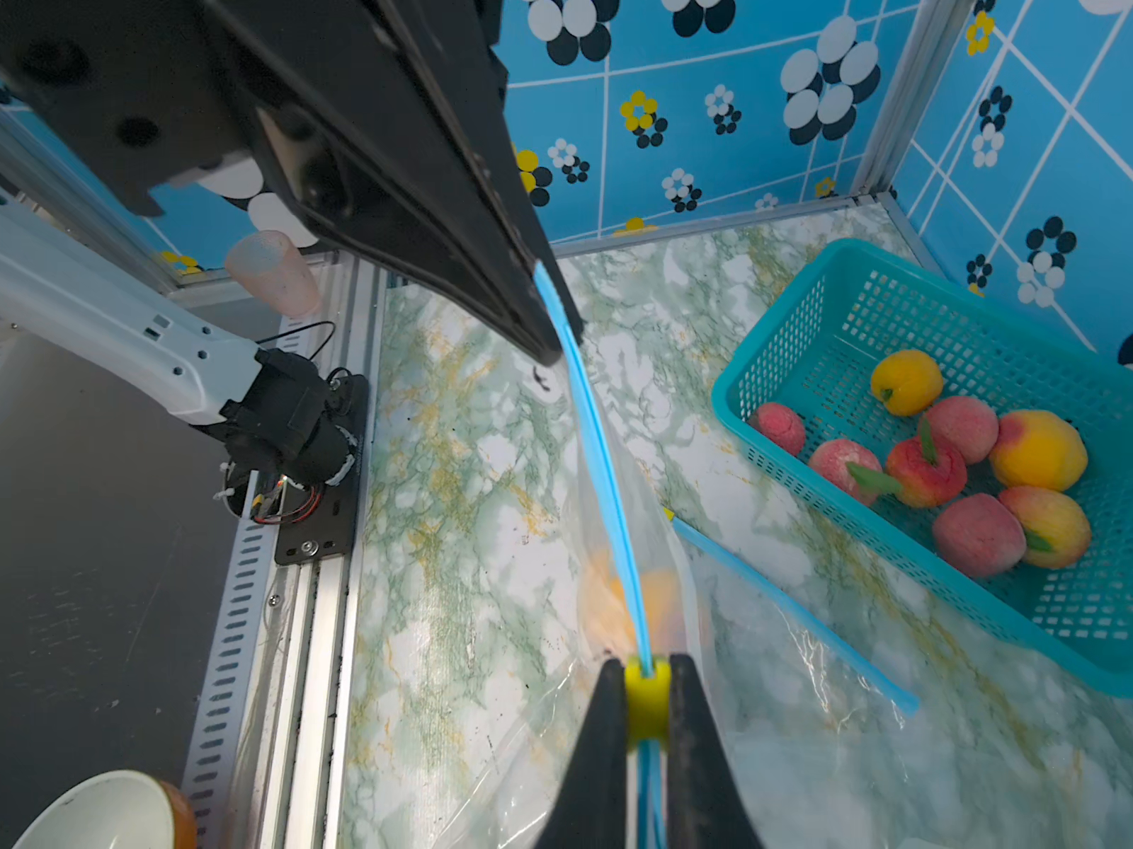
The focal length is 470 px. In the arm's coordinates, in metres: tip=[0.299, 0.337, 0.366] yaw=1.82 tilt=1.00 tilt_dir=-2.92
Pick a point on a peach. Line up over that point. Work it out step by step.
Peach: pixel (777, 419)
Spot straight below the gripper: (614, 712)
Error right in the picture: about 0.154 m
Error up in the picture: about 0.231 m
Picture right, in the arm's axes = (cos(yaw), sin(yaw)) = (cos(1.82), sin(1.82)) = (-0.247, 0.969)
Picture up, in the arm's axes = (-sin(yaw), cos(yaw)) = (-0.969, -0.247)
Move = error right * picture right + error up * picture up = 0.154 * (-0.247, 0.969) + 0.231 * (-0.969, -0.247) = (-0.262, 0.092) m
New position = tip + move = (0.299, 0.337) + (-0.262, 0.092) = (0.037, 0.429) m
Length of the move = sqrt((-0.262)^2 + 0.092^2) = 0.278 m
Lined up to begin with (within 0.02 m)? 0.278 >= 0.02, so no
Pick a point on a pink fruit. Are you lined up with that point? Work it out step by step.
Pink fruit: pixel (980, 535)
Spot straight below the gripper: (614, 712)
Error right in the picture: about 0.303 m
Error up in the picture: about 0.122 m
Picture right, in the arm's axes = (cos(yaw), sin(yaw)) = (cos(1.82), sin(1.82)) = (-0.247, 0.969)
Picture up, in the arm's axes = (-sin(yaw), cos(yaw)) = (-0.969, -0.247)
Move = error right * picture right + error up * picture up = 0.303 * (-0.247, 0.969) + 0.122 * (-0.969, -0.247) = (-0.193, 0.263) m
New position = tip + move = (0.299, 0.337) + (-0.193, 0.263) = (0.106, 0.600) m
Length of the move = sqrt((-0.193)^2 + 0.263^2) = 0.326 m
Lined up (within 0.02 m)? 0.326 >= 0.02, so no
